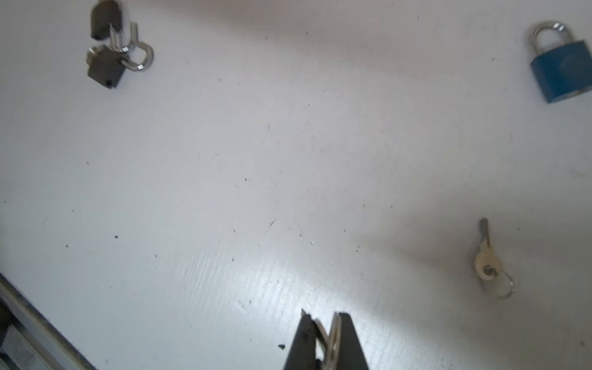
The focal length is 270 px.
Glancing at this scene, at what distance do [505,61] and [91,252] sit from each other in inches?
13.91

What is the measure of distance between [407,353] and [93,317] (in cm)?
25.8

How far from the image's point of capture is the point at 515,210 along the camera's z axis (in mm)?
133

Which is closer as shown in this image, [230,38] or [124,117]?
[230,38]

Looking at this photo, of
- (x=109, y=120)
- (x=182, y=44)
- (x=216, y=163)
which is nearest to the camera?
(x=216, y=163)

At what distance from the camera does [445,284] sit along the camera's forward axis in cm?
14.4

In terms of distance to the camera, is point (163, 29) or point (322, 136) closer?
point (322, 136)

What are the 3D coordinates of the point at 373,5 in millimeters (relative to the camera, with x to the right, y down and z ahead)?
(56, -121, 182)

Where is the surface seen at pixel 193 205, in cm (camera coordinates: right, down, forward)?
(-8.0, 1.5, 22.6)

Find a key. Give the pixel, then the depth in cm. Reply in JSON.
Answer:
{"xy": [328, 350], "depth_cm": 7.7}

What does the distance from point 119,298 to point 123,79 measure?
7.49 inches

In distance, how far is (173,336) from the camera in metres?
0.22

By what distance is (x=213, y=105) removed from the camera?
230 millimetres

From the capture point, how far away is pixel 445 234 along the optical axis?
14.7cm

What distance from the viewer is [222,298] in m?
0.20

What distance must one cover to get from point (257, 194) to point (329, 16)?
137 mm

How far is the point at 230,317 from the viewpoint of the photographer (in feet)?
0.65

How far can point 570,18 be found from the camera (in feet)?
0.43
